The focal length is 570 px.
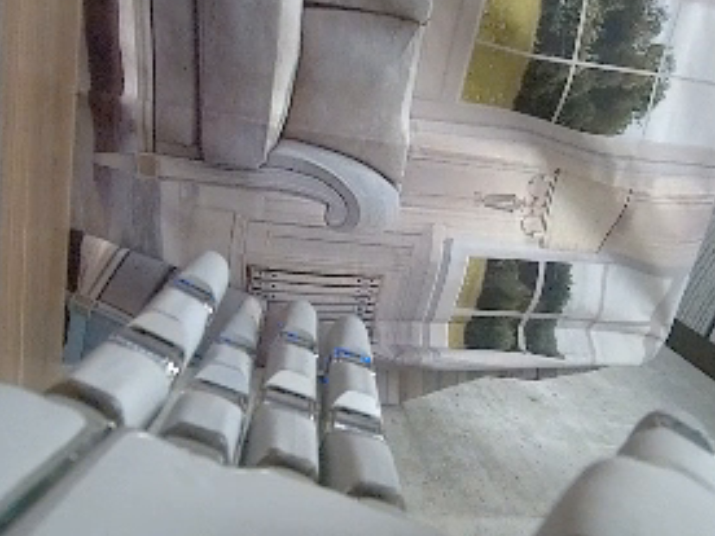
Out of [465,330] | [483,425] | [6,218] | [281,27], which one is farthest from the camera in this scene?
[483,425]

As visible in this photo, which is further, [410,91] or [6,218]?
[410,91]

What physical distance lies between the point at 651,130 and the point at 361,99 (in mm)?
403

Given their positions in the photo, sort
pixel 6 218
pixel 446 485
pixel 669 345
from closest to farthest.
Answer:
1. pixel 6 218
2. pixel 446 485
3. pixel 669 345

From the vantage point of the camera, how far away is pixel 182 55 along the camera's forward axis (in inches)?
28.47

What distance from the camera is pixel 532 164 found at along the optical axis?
0.84m

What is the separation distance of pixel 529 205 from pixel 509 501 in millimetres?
406

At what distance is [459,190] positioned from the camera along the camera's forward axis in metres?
0.83

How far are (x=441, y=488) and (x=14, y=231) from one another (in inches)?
23.30

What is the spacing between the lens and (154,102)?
2.383 feet

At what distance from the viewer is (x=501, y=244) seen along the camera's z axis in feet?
2.81

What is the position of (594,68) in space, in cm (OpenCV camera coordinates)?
(30.6, -23.3, 75.5)

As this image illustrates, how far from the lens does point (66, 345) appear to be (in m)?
0.79

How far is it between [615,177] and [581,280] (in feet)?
0.54

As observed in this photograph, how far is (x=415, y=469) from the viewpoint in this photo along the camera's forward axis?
821mm

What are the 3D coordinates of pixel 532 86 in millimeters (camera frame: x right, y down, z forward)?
(231, -215, 771)

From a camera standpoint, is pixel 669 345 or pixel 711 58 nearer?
pixel 711 58

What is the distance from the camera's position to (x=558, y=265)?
893mm

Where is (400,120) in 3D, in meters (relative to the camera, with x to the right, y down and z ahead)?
(0.059, -0.177, 0.790)

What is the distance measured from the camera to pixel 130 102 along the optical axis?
72.2 centimetres

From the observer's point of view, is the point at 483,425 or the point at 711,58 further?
the point at 483,425

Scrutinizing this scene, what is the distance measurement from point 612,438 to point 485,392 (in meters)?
0.26

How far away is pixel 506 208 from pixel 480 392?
1.329 ft
